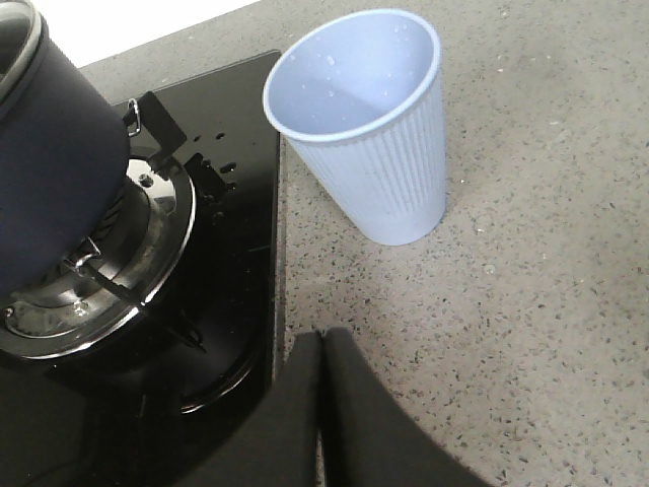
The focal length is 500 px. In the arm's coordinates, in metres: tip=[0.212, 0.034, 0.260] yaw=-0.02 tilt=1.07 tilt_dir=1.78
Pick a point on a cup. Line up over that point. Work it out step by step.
Cup: at (352, 95)
Going straight down, the gripper lands at: (451, 480)
Error right in the image ≈ -0.007 m
Error up in the image ≈ 0.182 m
Image right, in the arm's axes = (cos(yaw), sin(yaw)) = (cos(-0.02), sin(-0.02)) = (1.000, -0.020)
Image up, in the arm's axes = (-sin(yaw), cos(yaw)) = (0.020, 1.000)
Move = error right × image right + error up × image up = -0.007 × (1.000, -0.020) + 0.182 × (0.020, 1.000) = (-0.003, 0.182) m
Target = tip + move = (0.212, 0.034) + (-0.003, 0.182) = (0.209, 0.216) m
Length of the move = √((-0.003)² + 0.182²) = 0.182 m
Lined up already (within 0.02 m)? 0.182 ≥ 0.02, so no
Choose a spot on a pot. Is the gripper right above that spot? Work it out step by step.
Pot: at (64, 139)
Going straight down, the gripper lands at: (451, 480)
Error right in the image ≈ -0.147 m
Error up in the image ≈ 0.154 m
Image right, in the arm's axes = (cos(yaw), sin(yaw)) = (cos(-0.02), sin(-0.02)) = (1.000, -0.020)
Image up, in the arm's axes = (-sin(yaw), cos(yaw)) = (0.020, 1.000)
Move = error right × image right + error up × image up = -0.147 × (1.000, -0.020) + 0.154 × (0.020, 1.000) = (-0.144, 0.157) m
Target = tip + move = (0.212, 0.034) + (-0.144, 0.157) = (0.068, 0.191) m
Length of the move = √((-0.144)² + 0.157²) = 0.213 m
Lined up (within 0.02 m)? 0.213 ≥ 0.02, so no
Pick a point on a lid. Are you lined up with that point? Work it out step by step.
Lid: at (18, 15)
Going straight down, the gripper lands at: (451, 480)
Error right in the image ≈ -0.173 m
Error up in the image ≈ 0.232 m
Image right, in the arm's axes = (cos(yaw), sin(yaw)) = (cos(-0.02), sin(-0.02)) = (1.000, -0.020)
Image up, in the arm's axes = (-sin(yaw), cos(yaw)) = (0.020, 1.000)
Move = error right × image right + error up × image up = -0.173 × (1.000, -0.020) + 0.232 × (0.020, 1.000) = (-0.168, 0.235) m
Target = tip + move = (0.212, 0.034) + (-0.168, 0.235) = (0.044, 0.269) m
Length of the move = √((-0.168)² + 0.235²) = 0.289 m
Lined up (within 0.02 m)? 0.289 ≥ 0.02, so no
